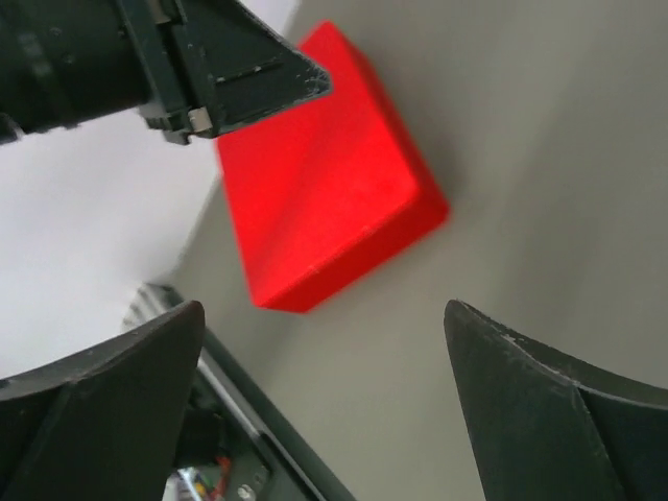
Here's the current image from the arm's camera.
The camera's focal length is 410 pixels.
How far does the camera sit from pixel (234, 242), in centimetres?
Around 55.5 centimetres.
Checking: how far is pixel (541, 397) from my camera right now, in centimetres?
8.3 centimetres or so.
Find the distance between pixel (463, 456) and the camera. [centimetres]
Estimated at 31.4 centimetres.
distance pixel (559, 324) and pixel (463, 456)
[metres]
~0.125 metres
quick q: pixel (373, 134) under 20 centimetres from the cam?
no
